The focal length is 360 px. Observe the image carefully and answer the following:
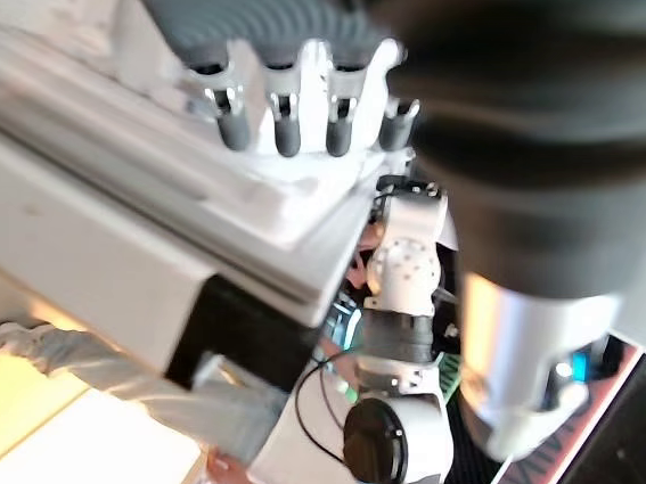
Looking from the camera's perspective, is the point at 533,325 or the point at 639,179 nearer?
the point at 639,179

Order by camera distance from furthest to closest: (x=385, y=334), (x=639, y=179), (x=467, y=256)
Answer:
(x=385, y=334)
(x=467, y=256)
(x=639, y=179)

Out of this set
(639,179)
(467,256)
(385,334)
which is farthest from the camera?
(385,334)

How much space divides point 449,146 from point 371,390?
0.924 feet

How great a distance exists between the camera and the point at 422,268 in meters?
0.305

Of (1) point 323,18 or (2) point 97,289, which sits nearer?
(1) point 323,18

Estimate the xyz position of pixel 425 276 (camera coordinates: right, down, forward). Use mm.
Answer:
(88, 30, 305)

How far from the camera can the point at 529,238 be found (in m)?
0.075

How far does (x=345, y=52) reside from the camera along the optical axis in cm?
9.2

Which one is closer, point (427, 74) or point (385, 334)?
point (427, 74)

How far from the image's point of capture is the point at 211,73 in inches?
4.56

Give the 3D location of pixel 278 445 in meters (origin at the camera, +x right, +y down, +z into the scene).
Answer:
(-0.112, 0.514, 0.882)

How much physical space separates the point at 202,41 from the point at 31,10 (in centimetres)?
15.9

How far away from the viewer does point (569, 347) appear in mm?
96

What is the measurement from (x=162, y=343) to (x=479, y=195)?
0.107 m

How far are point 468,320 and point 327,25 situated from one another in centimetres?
8.8

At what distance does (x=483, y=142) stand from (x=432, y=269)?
255 millimetres

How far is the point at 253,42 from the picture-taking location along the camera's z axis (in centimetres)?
8.3

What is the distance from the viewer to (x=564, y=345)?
0.096m

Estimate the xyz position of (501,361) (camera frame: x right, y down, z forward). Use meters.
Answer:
(0.055, 0.037, 0.108)

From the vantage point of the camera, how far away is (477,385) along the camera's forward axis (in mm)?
122

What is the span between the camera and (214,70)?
0.378 ft
